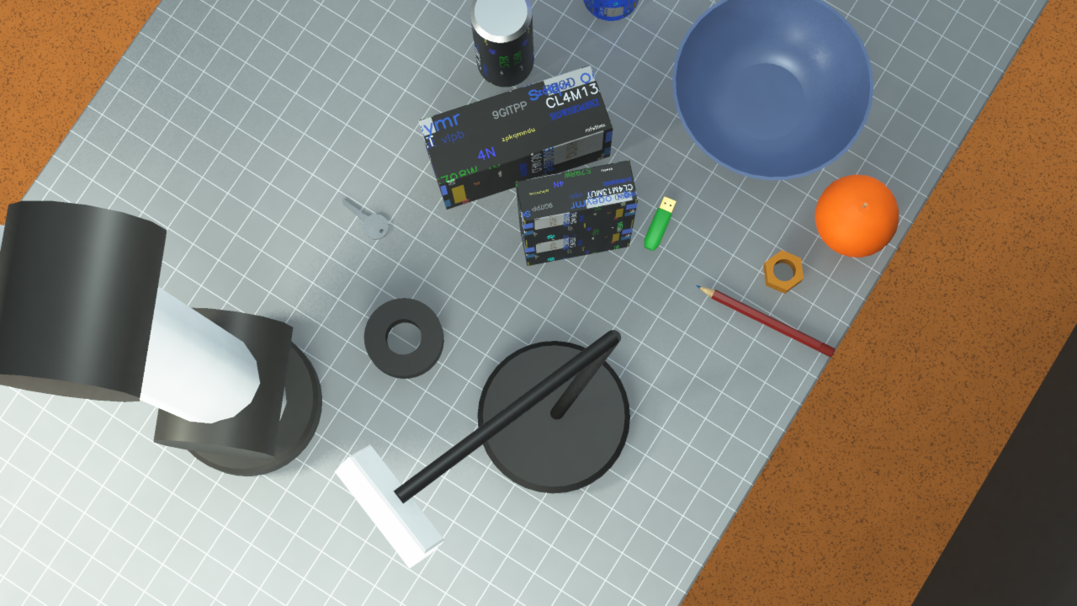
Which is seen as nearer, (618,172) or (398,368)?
(618,172)

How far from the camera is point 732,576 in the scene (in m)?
2.436

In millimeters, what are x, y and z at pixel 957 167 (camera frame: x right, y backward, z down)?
(606, -2539, -197)

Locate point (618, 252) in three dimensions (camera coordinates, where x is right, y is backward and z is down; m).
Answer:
(0.073, -1.588, -0.046)

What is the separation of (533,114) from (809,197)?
0.271m

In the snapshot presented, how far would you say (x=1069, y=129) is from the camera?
8.358 feet

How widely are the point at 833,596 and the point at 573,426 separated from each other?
1010 mm

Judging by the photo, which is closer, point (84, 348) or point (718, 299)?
point (84, 348)

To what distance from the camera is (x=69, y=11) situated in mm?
2597

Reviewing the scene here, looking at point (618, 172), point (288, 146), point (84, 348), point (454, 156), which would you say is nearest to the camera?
point (84, 348)

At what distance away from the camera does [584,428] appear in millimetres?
1541

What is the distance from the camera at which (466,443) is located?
4.261 feet

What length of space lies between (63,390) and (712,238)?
0.677 metres

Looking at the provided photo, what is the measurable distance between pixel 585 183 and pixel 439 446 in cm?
29.3

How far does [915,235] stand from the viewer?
99.27 inches

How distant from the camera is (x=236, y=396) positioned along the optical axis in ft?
4.471

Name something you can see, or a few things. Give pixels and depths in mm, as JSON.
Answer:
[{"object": "bowl", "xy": [772, 86], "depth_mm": 1611}, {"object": "nut", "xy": [789, 261], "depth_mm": 1571}]

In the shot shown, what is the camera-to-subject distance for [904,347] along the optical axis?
2.492 meters
